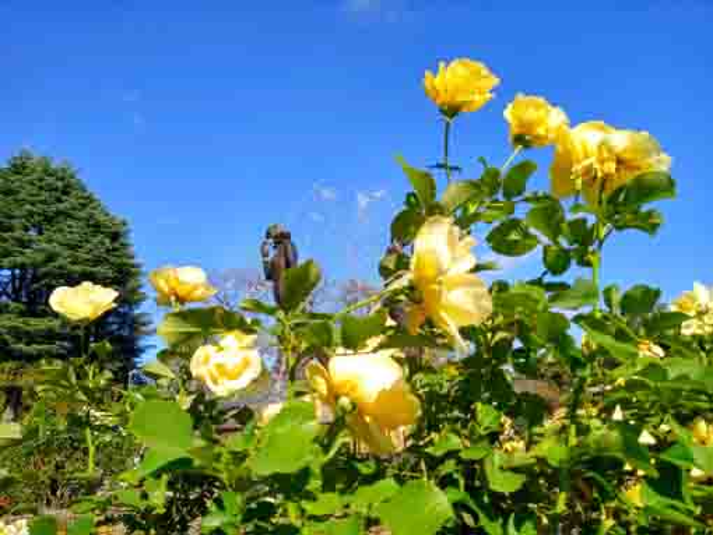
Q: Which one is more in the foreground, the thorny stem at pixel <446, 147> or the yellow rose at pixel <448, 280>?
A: the yellow rose
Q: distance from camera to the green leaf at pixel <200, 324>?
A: ~0.792 meters
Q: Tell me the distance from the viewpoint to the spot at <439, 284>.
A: ~0.755 meters
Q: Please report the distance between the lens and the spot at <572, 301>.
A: ~0.829 meters
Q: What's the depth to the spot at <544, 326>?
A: ~0.805 meters
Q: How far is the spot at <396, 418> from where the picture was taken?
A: ~0.725 meters
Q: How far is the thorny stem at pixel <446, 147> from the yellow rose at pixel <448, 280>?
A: ~0.240 meters
